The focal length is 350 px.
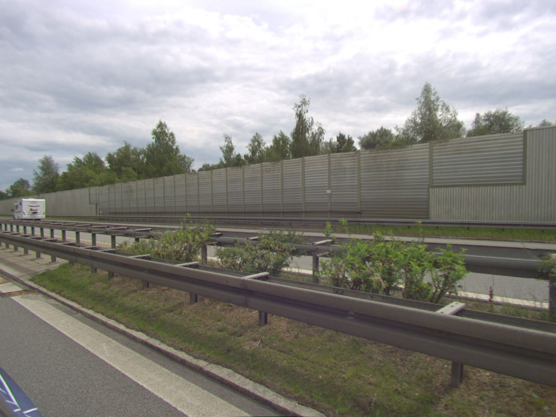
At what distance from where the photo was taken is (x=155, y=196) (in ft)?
118

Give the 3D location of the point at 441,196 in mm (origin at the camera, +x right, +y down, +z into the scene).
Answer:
(8171, -582, 17335)

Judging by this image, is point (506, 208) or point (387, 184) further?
point (387, 184)

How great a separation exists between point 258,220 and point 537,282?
2077 cm

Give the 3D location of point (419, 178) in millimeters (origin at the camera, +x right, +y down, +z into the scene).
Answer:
(7330, -1498, 18005)

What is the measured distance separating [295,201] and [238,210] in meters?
5.86

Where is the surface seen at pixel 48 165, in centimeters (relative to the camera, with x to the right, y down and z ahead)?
(-5206, -950, 7857)

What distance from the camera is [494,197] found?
1590 centimetres

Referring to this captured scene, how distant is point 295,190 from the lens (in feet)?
76.3

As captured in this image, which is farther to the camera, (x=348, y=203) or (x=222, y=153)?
(x=222, y=153)

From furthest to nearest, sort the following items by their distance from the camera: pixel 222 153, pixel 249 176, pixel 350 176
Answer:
1. pixel 222 153
2. pixel 249 176
3. pixel 350 176

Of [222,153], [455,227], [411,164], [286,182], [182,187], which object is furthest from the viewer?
[222,153]

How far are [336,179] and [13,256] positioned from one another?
52.6 ft

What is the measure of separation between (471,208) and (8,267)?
17.9 m

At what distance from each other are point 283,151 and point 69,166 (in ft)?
162

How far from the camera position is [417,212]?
1814cm

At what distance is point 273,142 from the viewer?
43.7m

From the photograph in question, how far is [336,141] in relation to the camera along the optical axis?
5286 cm

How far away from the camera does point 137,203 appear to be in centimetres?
3879

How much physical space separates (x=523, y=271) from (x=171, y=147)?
5171 cm

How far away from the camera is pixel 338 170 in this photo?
2102cm

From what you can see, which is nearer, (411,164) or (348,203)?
(411,164)

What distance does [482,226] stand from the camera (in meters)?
14.7
